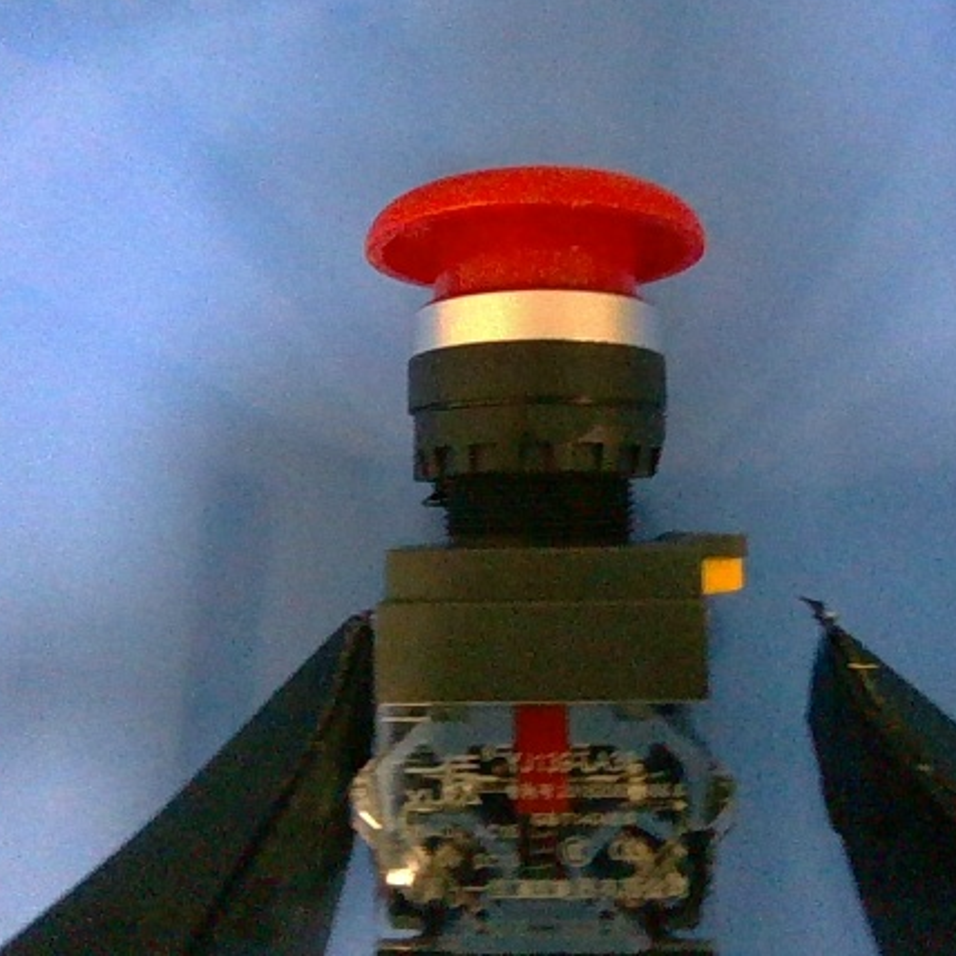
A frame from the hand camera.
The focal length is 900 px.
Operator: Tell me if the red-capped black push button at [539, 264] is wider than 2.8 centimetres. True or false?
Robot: false
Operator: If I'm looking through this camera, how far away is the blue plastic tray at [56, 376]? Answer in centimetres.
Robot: 12.5 centimetres or so.
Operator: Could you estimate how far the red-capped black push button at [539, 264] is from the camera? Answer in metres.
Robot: About 0.089 metres.
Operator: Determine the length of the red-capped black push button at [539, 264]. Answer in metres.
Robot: Maybe 0.033 metres.
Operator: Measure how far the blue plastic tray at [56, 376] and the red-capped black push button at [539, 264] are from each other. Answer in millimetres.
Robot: Around 76 millimetres.
